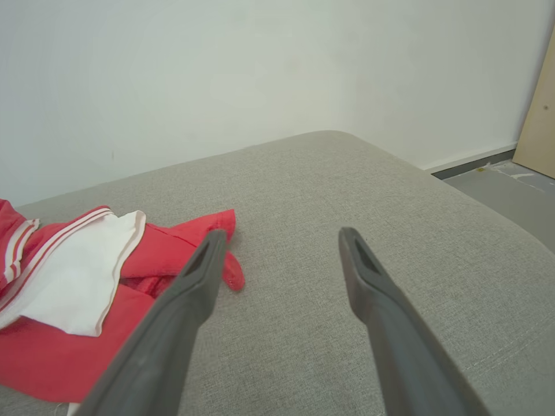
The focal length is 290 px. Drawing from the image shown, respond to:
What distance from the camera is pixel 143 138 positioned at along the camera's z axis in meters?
0.67

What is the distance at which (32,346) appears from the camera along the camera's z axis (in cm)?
21.9

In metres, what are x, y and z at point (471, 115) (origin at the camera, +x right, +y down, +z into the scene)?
(0.617, -0.295, 0.881)

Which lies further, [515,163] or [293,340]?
[515,163]

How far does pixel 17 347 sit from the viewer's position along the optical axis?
0.22 m

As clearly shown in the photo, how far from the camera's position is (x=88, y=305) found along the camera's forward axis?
0.24 m

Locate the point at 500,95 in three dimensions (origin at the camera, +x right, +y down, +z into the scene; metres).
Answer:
(0.716, -0.365, 0.880)

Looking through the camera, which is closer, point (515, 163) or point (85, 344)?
point (85, 344)

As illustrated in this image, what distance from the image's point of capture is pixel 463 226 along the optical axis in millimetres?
289

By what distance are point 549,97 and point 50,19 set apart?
1.34 meters

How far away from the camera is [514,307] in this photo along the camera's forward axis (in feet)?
0.72

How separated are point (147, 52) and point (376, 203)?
56.1 centimetres

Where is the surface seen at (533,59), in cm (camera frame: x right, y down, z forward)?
(81.2, -47.5, 85.6)

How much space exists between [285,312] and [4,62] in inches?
27.85

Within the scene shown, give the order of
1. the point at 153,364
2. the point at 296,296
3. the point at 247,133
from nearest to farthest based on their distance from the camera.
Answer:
1. the point at 153,364
2. the point at 296,296
3. the point at 247,133

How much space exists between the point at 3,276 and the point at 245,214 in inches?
9.14

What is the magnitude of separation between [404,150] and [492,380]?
786 mm

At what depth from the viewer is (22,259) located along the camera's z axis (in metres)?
0.28

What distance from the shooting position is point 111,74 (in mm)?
605

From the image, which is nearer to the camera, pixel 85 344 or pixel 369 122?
pixel 85 344

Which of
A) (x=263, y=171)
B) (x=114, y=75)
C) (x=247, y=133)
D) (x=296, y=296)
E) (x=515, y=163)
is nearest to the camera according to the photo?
(x=296, y=296)

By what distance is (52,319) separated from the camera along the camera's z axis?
233 mm

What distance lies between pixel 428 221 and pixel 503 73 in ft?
2.88
